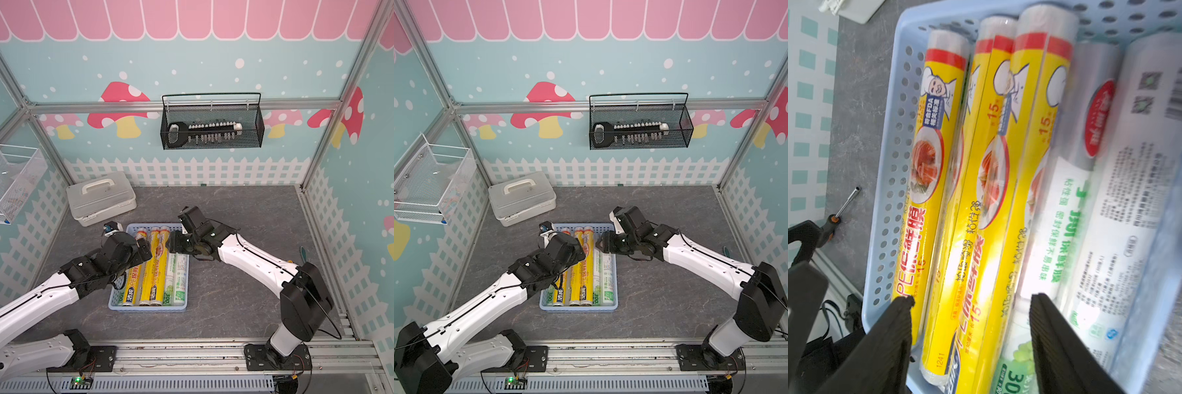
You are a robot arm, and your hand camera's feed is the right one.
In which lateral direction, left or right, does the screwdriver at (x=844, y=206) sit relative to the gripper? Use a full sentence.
To center on the screwdriver at (x=844, y=206), the arm must translate left.
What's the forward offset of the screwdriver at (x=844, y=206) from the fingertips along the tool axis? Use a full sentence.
Moving straight along its axis, the tool tip reaches the level of the screwdriver at (x=844, y=206) after 335 millimetres.
